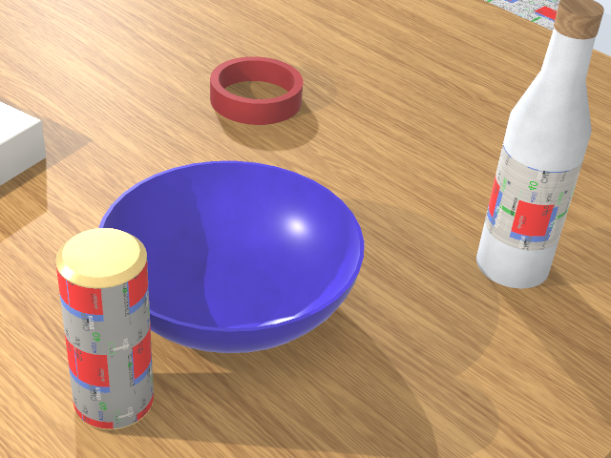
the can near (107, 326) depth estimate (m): 0.569
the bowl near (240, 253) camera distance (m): 0.772
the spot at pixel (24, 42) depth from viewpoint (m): 1.028
